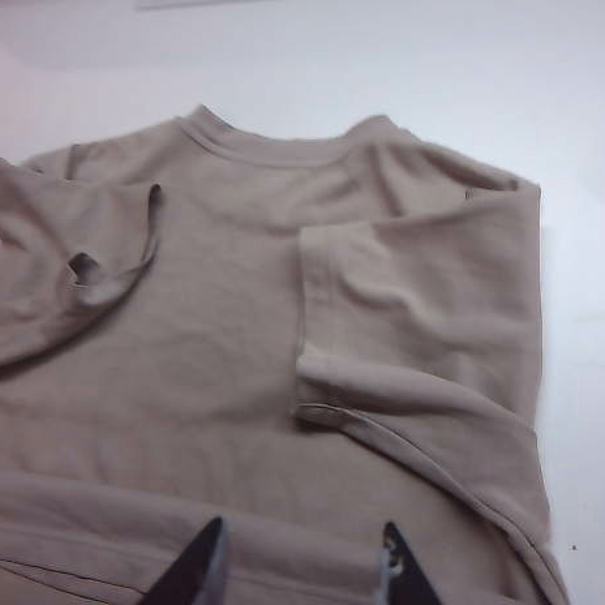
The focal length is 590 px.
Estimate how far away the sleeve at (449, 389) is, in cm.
36.1
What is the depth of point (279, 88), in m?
0.500
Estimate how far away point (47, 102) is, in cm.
57.3
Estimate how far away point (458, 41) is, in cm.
46.6
